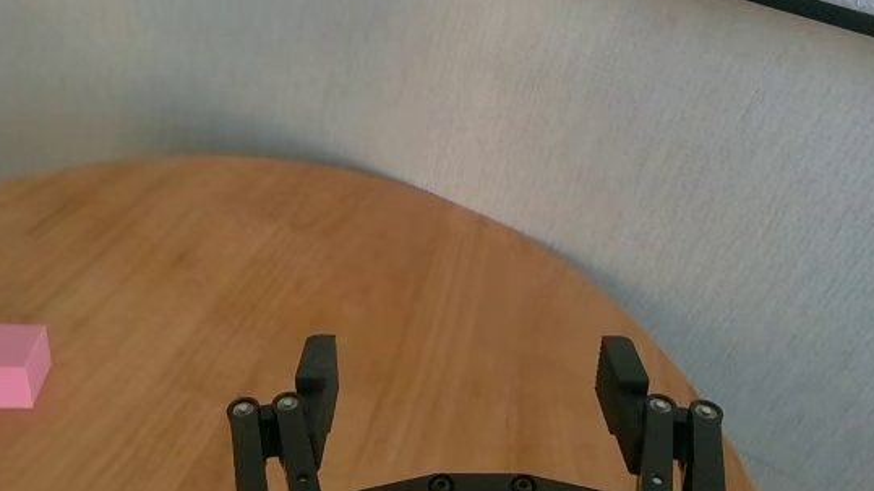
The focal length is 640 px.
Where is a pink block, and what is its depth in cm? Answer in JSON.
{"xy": [7, 360], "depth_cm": 31.4}
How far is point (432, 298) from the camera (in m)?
0.46
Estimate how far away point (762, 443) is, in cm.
53.3
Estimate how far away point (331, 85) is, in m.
0.59
